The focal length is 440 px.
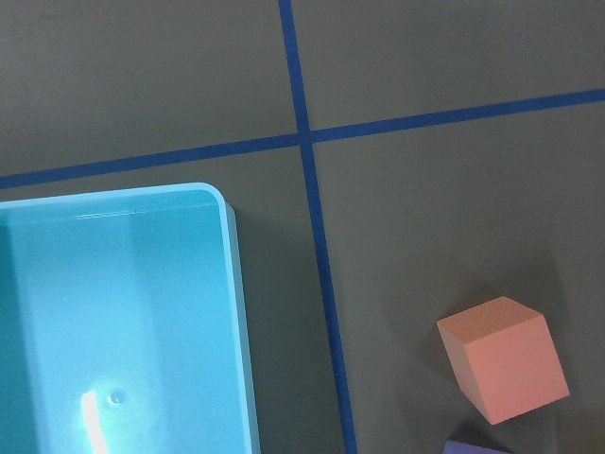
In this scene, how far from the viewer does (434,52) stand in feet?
1.147

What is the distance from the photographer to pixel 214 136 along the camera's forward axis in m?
0.347

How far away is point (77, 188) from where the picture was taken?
1.137 feet

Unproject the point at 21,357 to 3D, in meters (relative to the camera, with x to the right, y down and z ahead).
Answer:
(-0.223, 0.102, 0.346)

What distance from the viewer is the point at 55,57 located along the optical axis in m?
0.340

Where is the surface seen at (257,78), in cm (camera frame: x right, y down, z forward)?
(-3.5, -11.9, 34.6)

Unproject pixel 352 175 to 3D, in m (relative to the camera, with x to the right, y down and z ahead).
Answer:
(0.040, -0.043, 0.352)

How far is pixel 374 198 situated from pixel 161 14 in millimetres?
221

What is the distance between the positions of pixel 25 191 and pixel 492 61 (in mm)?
386

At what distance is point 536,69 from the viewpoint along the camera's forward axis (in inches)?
13.90

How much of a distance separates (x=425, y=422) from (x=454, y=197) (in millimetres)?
187

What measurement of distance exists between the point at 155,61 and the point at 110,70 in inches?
1.42

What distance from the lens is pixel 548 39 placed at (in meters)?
0.352

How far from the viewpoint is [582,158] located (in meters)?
0.358

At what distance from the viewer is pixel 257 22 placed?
344 mm

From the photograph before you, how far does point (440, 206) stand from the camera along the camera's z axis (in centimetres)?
35.6

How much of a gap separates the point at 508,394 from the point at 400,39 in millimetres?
277

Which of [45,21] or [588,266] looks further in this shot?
[588,266]

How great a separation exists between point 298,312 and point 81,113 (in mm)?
232
